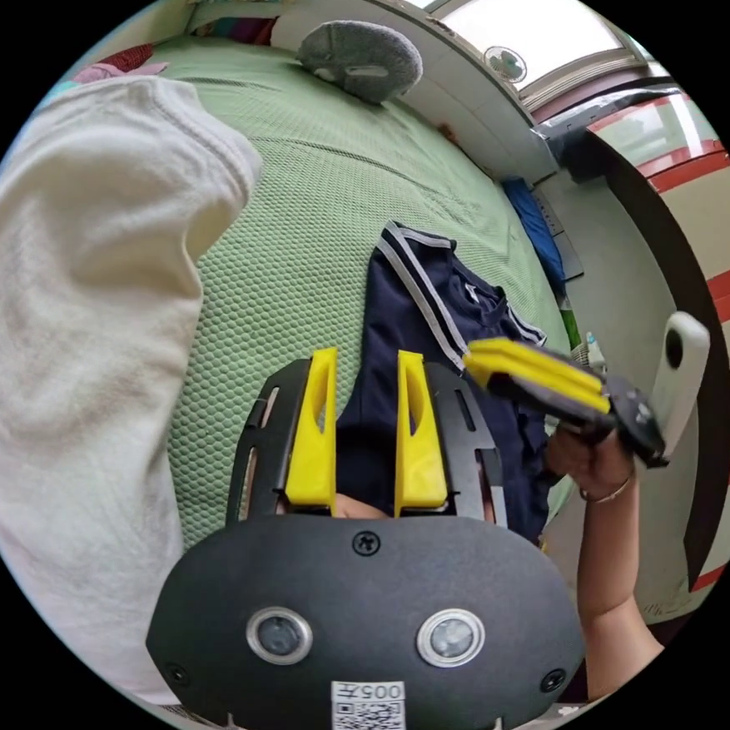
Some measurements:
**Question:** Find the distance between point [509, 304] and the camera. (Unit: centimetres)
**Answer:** 42.9

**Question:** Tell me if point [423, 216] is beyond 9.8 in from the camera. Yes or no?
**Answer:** Yes

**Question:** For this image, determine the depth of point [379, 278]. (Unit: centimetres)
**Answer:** 25.2

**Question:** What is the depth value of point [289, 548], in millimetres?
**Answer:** 45

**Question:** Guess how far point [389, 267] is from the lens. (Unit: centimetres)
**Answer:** 25.9

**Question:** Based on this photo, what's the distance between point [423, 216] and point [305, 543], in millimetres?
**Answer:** 465

